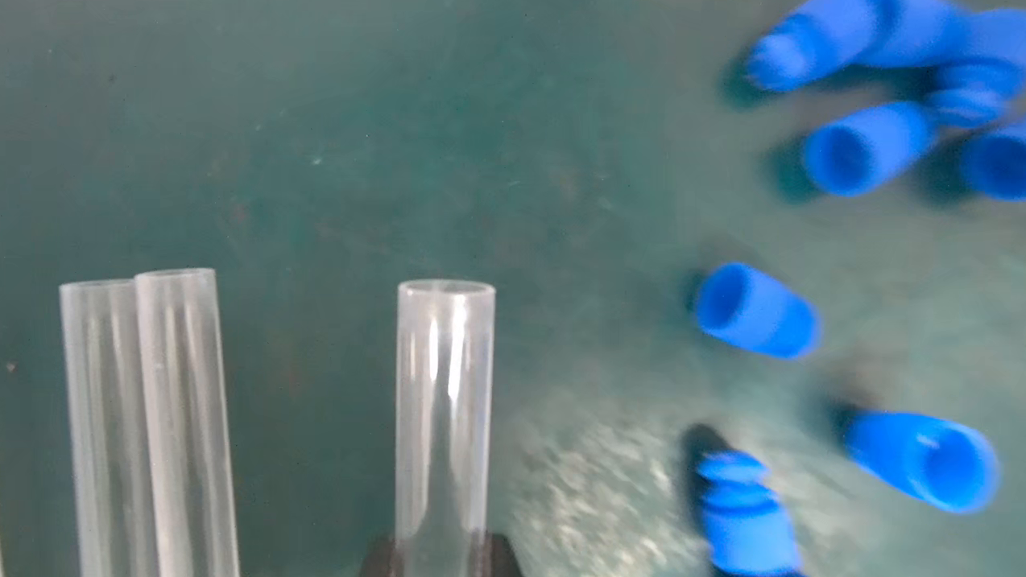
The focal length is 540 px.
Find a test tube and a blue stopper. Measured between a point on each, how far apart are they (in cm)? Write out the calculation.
Test tube: pixel (178, 295), depth ≈ 11.5 cm
Blue stopper: pixel (859, 151), depth ≈ 11.0 cm
Gap across the image ≈ 14.4 cm
Depth gap = 11.5 − 11.0 = 0.5 cm
Distance = √(gap across the image² + depth gap²) = √(14.4² + 0.5²) = 14.4 cm
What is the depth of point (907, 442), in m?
0.106
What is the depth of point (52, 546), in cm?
11.3
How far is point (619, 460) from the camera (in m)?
0.117
